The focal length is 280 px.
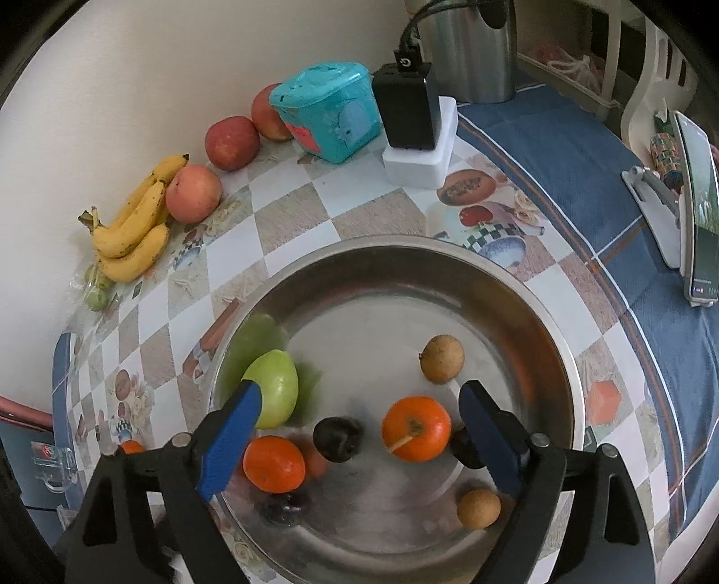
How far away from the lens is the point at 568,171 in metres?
0.178

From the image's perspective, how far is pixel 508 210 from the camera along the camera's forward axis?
18.4cm

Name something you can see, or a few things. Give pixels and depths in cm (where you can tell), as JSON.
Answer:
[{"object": "steel tray", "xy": [529, 309], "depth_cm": 12.8}, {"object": "bananas", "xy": [134, 233], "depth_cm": 26.1}, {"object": "black charger", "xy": [406, 112], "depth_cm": 15.5}, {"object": "teal box", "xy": [330, 112], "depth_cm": 19.3}, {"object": "stand", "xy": [653, 222]}]

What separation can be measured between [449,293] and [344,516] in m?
0.164

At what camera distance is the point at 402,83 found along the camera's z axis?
133 millimetres

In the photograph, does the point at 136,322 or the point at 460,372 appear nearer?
the point at 460,372

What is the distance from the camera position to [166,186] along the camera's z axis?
27.0 cm

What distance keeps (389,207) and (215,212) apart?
21.6cm

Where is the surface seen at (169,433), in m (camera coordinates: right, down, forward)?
(-0.189, 0.125, 0.208)

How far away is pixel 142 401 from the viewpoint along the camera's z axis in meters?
0.232

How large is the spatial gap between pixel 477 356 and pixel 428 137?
0.160m

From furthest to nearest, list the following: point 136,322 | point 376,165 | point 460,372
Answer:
point 136,322 > point 376,165 > point 460,372

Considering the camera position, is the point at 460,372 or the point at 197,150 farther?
the point at 197,150

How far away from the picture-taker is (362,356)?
181 millimetres

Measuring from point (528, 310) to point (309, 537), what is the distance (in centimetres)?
20.3

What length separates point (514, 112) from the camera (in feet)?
0.720

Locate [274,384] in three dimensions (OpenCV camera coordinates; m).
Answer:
(-0.051, 0.047, 0.160)

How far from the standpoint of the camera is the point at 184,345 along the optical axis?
232 millimetres
